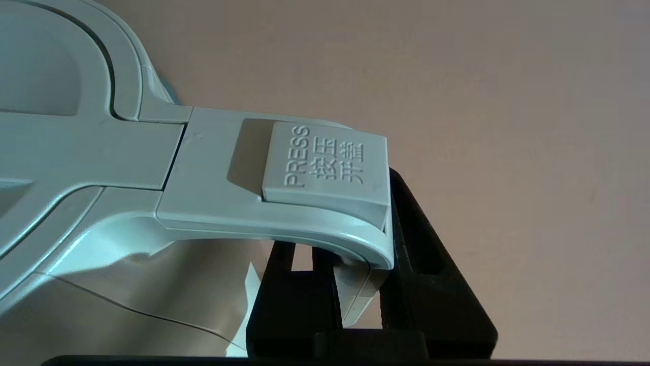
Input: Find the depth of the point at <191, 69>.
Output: 27.8cm
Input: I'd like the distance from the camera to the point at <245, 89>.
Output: 29.1cm
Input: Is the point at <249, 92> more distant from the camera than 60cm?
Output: No
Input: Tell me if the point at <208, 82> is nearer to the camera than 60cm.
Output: Yes
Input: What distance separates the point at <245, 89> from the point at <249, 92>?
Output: 0.5cm
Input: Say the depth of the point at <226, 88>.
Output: 28.9cm
